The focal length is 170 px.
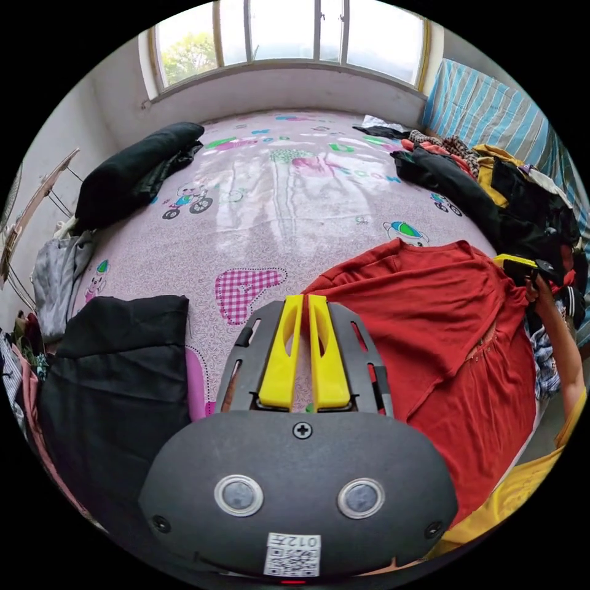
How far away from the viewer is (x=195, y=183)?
46.8 centimetres

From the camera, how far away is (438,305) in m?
0.28

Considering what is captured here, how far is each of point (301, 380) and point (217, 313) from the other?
17.9 cm

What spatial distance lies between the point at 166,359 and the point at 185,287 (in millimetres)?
151

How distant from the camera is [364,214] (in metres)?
0.39

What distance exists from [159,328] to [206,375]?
4.19 inches

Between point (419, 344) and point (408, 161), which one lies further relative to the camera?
point (408, 161)

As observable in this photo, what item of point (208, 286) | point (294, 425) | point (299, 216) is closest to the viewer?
point (294, 425)

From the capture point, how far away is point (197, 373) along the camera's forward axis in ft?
0.78

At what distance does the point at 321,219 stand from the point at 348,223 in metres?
0.06

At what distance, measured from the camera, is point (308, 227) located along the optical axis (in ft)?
1.18

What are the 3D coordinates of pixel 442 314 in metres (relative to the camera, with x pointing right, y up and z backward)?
(0.288, -0.030, -0.266)

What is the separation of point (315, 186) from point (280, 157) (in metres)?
0.26

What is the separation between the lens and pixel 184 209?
40.5 centimetres

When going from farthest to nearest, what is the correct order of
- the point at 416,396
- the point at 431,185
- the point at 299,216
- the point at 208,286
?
1. the point at 431,185
2. the point at 299,216
3. the point at 208,286
4. the point at 416,396

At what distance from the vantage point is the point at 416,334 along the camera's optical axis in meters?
0.25

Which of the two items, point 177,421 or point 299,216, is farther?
point 299,216

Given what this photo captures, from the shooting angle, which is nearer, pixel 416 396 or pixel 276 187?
pixel 416 396

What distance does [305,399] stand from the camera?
0.699 feet

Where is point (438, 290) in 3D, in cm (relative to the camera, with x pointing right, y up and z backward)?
(30.2, 1.9, -29.4)

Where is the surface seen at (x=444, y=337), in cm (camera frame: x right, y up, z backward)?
(28.2, -7.2, -25.1)

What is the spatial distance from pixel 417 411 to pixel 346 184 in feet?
1.95

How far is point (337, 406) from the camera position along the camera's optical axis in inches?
2.42
